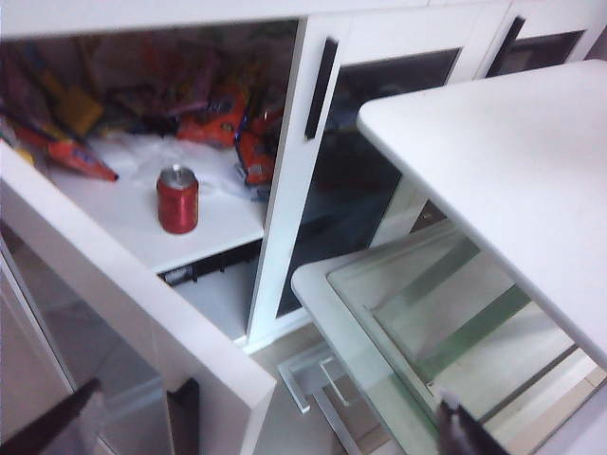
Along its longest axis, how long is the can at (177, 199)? Approximately 4.7in.
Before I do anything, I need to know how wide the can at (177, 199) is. Roughly 2.5in.
